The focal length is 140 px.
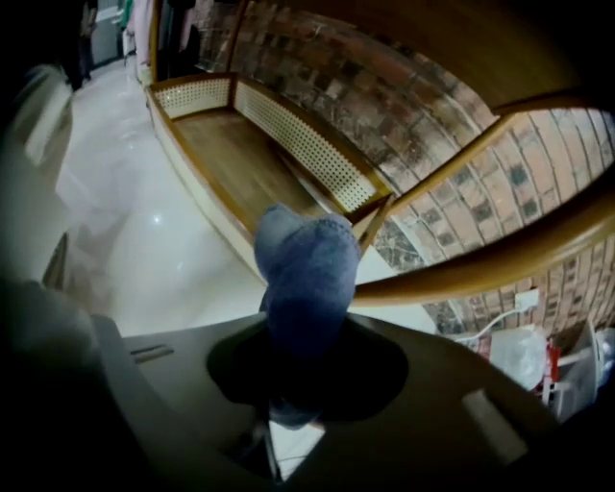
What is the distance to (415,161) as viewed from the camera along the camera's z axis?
27.3 centimetres

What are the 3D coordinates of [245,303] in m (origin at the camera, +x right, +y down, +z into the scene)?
(-0.125, 0.122, 0.261)

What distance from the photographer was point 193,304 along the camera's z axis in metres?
0.223

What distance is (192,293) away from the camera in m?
0.228

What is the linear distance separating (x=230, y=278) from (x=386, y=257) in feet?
1.602

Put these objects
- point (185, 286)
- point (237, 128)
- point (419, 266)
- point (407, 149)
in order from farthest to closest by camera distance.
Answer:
1. point (419, 266)
2. point (237, 128)
3. point (407, 149)
4. point (185, 286)

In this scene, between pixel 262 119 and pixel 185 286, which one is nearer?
pixel 185 286

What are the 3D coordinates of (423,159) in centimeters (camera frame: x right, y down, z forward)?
(26.9, -19.4, 25.9)

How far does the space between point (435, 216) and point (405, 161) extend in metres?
0.172

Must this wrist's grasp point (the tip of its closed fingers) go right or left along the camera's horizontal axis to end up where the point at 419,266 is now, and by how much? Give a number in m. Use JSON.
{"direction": "right", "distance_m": 0.387}

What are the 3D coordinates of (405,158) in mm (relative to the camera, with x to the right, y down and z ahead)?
(232, -201, 282)

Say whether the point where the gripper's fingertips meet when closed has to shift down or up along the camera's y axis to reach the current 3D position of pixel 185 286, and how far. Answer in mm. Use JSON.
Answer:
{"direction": "down", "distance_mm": 35}

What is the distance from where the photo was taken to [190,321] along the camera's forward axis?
0.209m

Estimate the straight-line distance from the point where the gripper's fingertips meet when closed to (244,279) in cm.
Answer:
21.0

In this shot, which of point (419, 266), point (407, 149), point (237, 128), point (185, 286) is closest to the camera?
point (185, 286)

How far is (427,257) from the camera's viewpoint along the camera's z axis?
15.21 inches

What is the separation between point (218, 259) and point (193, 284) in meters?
0.071

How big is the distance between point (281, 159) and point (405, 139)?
333mm

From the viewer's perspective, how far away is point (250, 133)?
0.361 m

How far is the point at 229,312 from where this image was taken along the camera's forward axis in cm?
24.4

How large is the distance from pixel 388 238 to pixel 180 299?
574mm

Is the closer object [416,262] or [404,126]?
[404,126]

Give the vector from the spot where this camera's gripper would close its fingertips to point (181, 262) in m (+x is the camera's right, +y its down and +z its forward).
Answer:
(-0.251, -0.010, 0.130)

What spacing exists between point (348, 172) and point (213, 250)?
0.359 m

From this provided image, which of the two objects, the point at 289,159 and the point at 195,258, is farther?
the point at 289,159

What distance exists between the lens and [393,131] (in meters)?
0.259

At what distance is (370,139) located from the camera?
298mm
